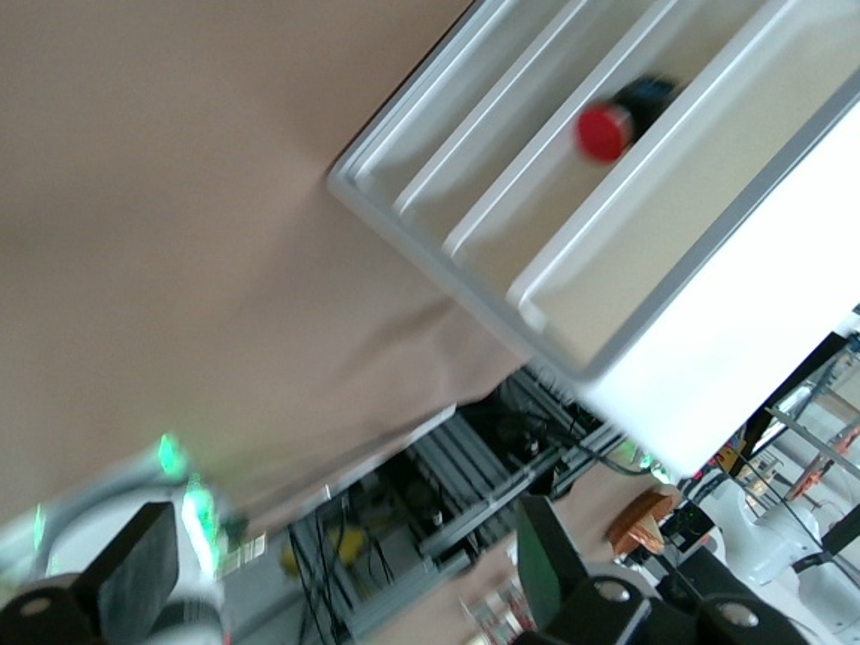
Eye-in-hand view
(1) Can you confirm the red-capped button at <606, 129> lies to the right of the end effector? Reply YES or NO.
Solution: YES
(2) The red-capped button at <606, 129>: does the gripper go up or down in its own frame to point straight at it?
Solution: up
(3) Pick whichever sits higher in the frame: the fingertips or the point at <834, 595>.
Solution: the fingertips
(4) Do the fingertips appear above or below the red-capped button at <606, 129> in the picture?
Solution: below
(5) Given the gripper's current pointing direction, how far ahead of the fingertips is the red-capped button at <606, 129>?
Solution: 22.7 cm
